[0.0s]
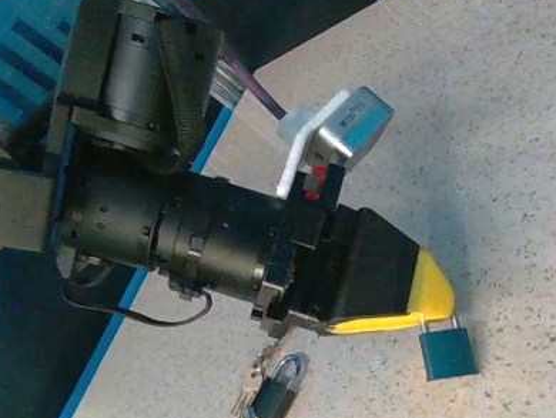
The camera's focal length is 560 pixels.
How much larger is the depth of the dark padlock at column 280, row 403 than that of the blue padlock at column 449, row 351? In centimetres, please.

About 8.8 centimeters

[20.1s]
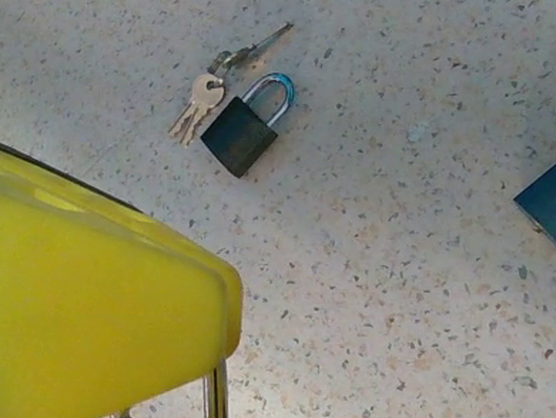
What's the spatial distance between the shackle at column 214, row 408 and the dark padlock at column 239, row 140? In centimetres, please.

About 19.5 centimeters

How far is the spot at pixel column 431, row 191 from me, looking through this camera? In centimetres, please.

About 22.7 centimeters

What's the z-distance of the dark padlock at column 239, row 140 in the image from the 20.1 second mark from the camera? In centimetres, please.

About 26.8 centimeters

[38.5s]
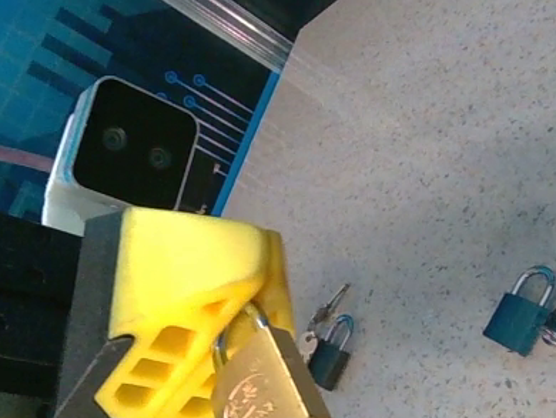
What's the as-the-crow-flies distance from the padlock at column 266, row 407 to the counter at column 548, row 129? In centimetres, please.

About 27.2 centimeters

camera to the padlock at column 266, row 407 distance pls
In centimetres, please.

About 10.6 centimeters

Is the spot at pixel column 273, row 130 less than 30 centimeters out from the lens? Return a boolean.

False

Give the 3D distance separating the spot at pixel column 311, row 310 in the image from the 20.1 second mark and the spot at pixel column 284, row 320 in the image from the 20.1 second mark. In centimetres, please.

About 1.3 centimeters

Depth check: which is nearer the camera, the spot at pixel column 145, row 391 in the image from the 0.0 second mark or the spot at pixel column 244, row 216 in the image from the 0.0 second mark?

The spot at pixel column 244, row 216 in the image from the 0.0 second mark

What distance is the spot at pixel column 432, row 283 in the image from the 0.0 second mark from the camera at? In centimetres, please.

About 27.7 centimeters

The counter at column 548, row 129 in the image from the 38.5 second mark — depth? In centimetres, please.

About 31.6 centimeters

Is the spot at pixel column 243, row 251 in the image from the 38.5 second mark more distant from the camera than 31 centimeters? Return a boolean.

False

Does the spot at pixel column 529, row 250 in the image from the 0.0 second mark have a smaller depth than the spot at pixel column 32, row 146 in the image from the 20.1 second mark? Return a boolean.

True

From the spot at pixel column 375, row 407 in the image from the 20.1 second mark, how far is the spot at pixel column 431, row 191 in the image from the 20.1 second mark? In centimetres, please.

About 8.8 centimeters

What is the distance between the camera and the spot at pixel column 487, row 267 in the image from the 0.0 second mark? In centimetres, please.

About 31.7 centimeters

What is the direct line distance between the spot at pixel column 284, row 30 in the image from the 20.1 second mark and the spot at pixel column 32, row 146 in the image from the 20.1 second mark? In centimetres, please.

About 19.0 centimeters

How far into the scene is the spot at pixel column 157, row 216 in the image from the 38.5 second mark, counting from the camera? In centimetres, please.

About 13.6 centimeters

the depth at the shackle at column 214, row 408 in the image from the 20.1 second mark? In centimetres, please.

About 8.4 centimeters

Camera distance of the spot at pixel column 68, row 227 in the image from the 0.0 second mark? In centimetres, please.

About 26.1 centimeters

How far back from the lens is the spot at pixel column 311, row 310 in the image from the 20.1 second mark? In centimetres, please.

About 23.6 centimeters

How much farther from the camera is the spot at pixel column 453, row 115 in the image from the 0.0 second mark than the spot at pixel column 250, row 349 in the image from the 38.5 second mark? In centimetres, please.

30.7 centimeters

